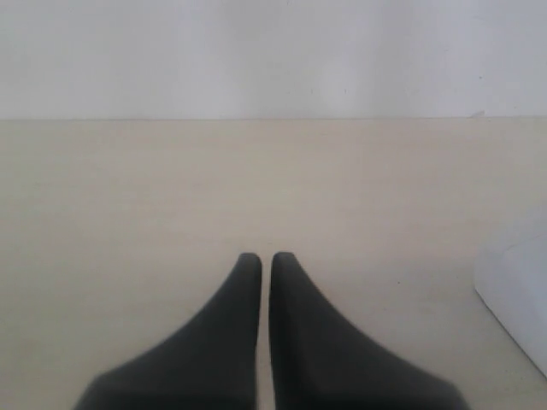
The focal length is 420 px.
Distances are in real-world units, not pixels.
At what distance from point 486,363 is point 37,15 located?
0.673 m

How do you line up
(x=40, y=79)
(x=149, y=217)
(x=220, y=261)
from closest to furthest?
(x=220, y=261) < (x=149, y=217) < (x=40, y=79)

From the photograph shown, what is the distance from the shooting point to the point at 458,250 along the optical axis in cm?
41.4

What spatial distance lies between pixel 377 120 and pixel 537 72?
0.242m

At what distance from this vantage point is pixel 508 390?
290 mm

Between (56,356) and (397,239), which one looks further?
(397,239)

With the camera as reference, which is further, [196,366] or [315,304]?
[315,304]

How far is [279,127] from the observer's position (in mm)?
667

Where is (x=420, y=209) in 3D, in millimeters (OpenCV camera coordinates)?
(166, 27, 474)

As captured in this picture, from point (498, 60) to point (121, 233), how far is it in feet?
1.900

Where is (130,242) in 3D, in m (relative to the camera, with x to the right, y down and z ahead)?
(-0.144, 0.057, 0.430)

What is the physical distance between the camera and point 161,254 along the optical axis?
0.412 metres

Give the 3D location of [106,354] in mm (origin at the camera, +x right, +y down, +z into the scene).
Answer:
(-124, 127, 319)

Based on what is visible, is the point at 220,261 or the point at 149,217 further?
the point at 149,217

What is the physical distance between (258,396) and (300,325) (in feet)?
0.801

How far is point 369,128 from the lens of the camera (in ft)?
2.164

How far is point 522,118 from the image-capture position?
0.690 m

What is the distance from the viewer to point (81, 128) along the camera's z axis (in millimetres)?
668

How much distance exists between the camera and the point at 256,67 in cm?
63.7

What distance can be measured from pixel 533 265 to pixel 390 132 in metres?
0.383

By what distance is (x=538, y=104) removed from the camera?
677 mm

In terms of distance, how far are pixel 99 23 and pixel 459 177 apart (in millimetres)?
532

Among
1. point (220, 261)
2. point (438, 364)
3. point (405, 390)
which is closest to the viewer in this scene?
point (405, 390)
